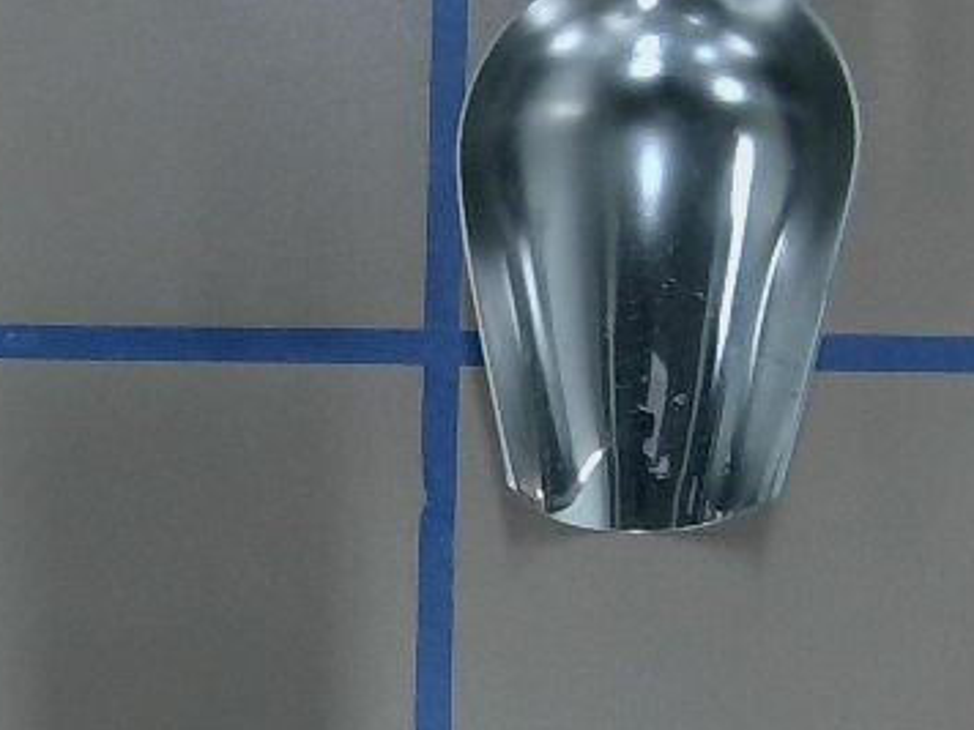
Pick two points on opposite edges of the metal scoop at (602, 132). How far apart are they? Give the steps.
True size ≈ 9.5 cm
Opposite edges: (461, 132), (857, 132)
Size in the image = 857 - 461 = 396 px
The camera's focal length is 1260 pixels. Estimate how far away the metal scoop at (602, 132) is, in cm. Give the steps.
Distance = focal length · true size / size in the image = 1260 · 9.5 / 396 = 30.2 cm
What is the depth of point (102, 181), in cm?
36.2
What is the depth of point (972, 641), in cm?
33.6
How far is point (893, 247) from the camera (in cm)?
34.2
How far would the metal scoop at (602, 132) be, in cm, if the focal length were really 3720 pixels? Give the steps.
Distance = focal length · true size / size in the image = 3720 · 9.5 / 396 = 89.2 cm
